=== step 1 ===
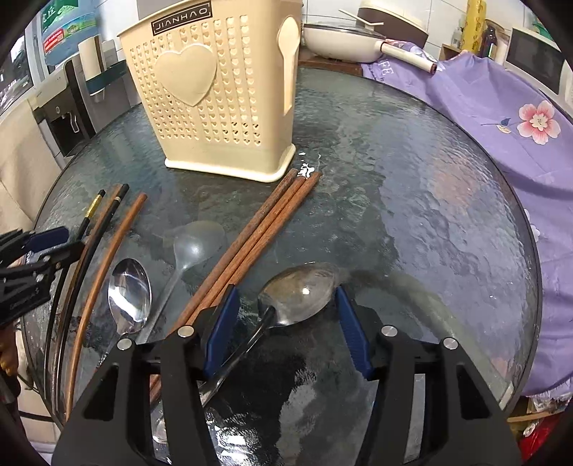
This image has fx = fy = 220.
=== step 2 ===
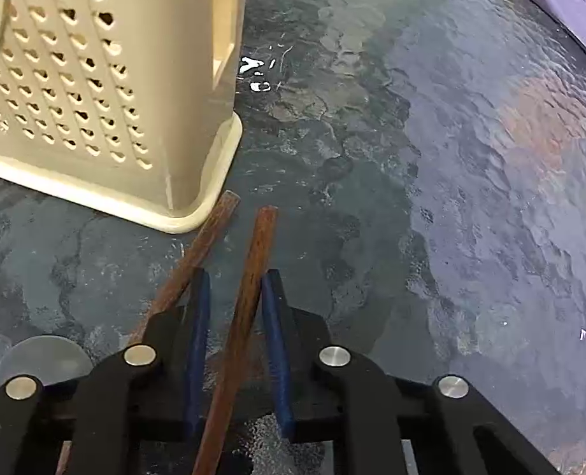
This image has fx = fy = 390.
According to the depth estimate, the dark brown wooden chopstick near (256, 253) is 13.7cm from the camera.
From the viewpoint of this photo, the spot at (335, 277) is 14.3cm away.
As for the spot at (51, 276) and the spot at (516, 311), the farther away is the spot at (516, 311).
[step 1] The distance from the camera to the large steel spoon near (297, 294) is 11.7cm.
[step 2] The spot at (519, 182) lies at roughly 18.0cm from the camera.
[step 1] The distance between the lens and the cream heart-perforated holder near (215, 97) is 13.0cm.
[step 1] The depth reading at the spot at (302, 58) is 54.4cm.
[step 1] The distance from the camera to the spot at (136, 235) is 15.6cm.
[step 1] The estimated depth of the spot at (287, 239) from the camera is 15.4cm.
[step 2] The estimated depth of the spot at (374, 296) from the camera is 14.2cm.
